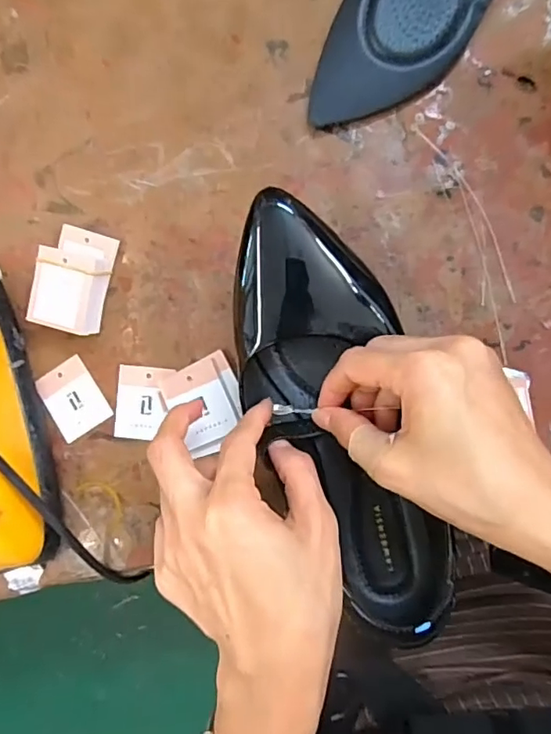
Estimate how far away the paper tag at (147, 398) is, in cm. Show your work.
Opposite edges: (147, 367), (140, 440)
Actual size parallel to the image plane ≈ 5.0 cm
Apparent size = sqrt((147 - 140)^2 + (440 - 367)^2) = 73 px
Focal length ≈ 540 px
Distance from the camera = focal length * actual size / apparent size = 540 * 5.0 / 73 = 37.0 cm
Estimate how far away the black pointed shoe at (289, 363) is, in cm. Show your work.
Opposite edges: (280, 189), (392, 638)
Actual size parallel to the image plane ≈ 26.7 cm
Apparent size = sqrt((392 - 280)^2 + (638 - 189)^2) = 463 px
Distance from the camera = focal length * actual size / apparent size = 540 * 26.7 / 463 = 31.1 cm
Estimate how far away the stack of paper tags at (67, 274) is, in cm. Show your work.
Opposite edges: (81, 228), (58, 330)
Actual size parallel to the image plane ≈ 6.9 cm
Apparent size = sqrt((81 - 58)^2 + (330 - 228)^2) = 105 px
Distance from the camera = focal length * actual size / apparent size = 540 * 6.9 / 105 = 35.5 cm
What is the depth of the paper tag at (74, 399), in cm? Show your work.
Opposite edges: (53, 369), (92, 430)
Actual size parallel to the image plane ≈ 5.0 cm
Apparent size = sqrt((92 - 53)^2 + (430 - 369)^2) = 72 px
Distance from the camera = focal length * actual size / apparent size = 540 * 5.0 / 72 = 37.5 cm
